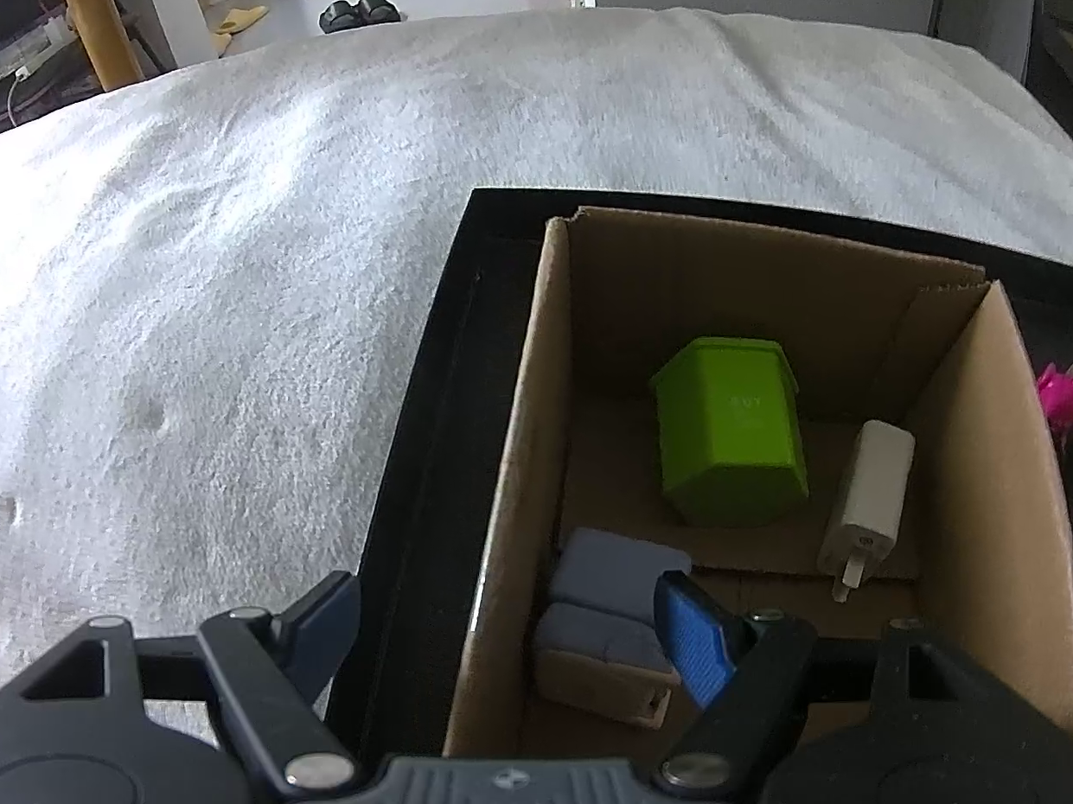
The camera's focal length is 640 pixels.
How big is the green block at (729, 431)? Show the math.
Physical span ≈ 6.4 cm
Edge pixels: (720, 336), (739, 527)
Span in pixels = sqrt((739 - 720)^2 + (527 - 336)^2) = 192 px
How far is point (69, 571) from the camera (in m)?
0.235
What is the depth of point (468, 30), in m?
0.528
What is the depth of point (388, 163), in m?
0.392
